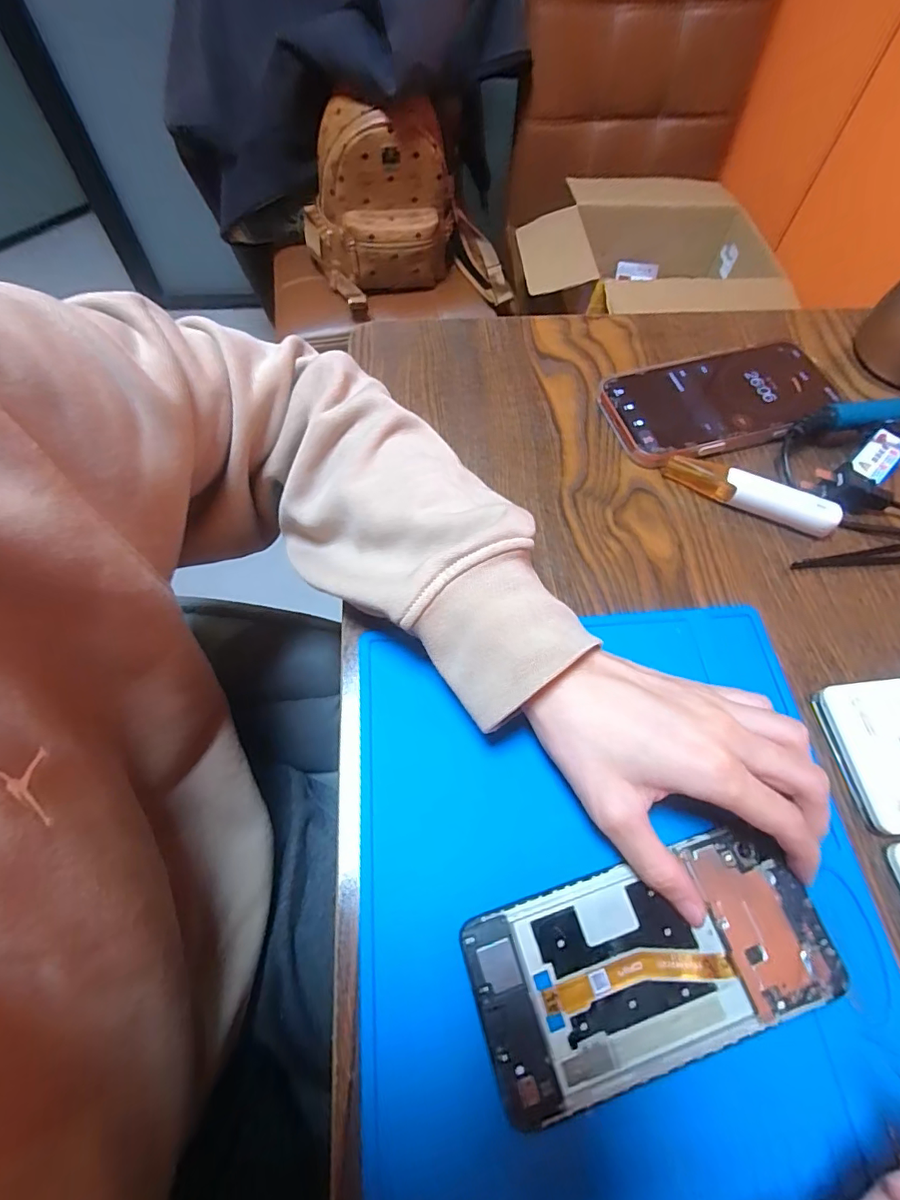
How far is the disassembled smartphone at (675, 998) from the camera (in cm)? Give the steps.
Edge pixels: (483, 1035), (806, 892)
Actual size across the view ≈ 14.9 cm
Apparent size = √((806 − 483)² + (1035 − 892)²) = 353 px
Focal length ≈ 510 px
Depth = focal length × actual size / apparent size = 510 × 14.9 / 353 = 21.5 cm
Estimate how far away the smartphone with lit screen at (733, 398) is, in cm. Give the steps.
Edge pixels: (611, 426), (829, 381)
Actual size across the view ≈ 15.9 cm
Apparent size = √((829 − 611)² + (426 − 381)²) = 223 px
Depth = focal length × actual size / apparent size = 510 × 15.9 / 223 = 36.4 cm
